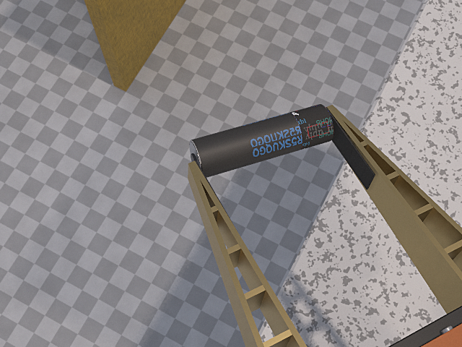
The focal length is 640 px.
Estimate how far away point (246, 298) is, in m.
0.244
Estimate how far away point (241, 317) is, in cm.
25.0
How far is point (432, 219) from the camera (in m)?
0.276
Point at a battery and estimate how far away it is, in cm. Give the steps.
Position in the image: (262, 140)
Opposite edges: (191, 160), (332, 121)
Size in the image = sqrt((332 - 191)^2 + (160 - 121)^2) = 146 px
Real size: about 6.7 cm
Distance from the camera = focal length * real size / size in the image = 640 * 6.7 / 146 = 29.4 cm
